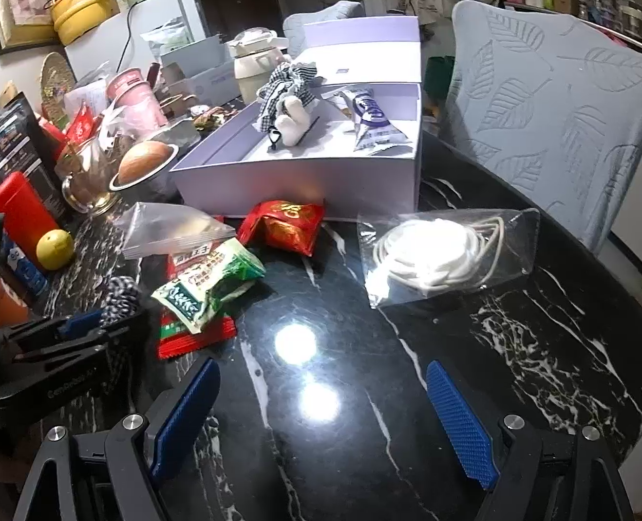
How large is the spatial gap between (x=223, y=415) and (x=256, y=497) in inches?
2.04

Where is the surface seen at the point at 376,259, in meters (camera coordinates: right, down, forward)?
(0.034, -0.001, 0.182)

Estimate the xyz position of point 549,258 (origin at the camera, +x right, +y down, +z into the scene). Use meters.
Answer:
(0.171, -0.004, 0.177)

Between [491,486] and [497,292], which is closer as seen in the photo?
[491,486]

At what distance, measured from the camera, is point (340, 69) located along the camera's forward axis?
1.242 feet

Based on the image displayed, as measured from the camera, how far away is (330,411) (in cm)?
14.1

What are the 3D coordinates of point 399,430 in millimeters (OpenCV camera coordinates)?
(39, 83, 127)

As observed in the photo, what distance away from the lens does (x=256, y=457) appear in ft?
0.420

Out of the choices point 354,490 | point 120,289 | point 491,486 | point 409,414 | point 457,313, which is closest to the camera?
point 491,486

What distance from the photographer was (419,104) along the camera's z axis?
25.8 cm

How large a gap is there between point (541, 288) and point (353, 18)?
1.835 feet

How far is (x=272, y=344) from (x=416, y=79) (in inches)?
14.07

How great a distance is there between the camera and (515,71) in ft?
1.202

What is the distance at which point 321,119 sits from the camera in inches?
15.52

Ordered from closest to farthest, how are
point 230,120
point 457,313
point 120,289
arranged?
point 457,313 < point 120,289 < point 230,120

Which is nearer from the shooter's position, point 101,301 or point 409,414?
point 409,414

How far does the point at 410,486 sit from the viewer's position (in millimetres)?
106

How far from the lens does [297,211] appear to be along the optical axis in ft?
0.701

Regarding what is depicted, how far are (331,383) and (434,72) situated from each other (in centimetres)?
215.6

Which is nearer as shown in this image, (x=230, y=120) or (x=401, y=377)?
(x=401, y=377)

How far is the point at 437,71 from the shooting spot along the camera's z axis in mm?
1621

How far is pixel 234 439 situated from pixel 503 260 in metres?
0.190

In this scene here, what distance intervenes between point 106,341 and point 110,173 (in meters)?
0.380
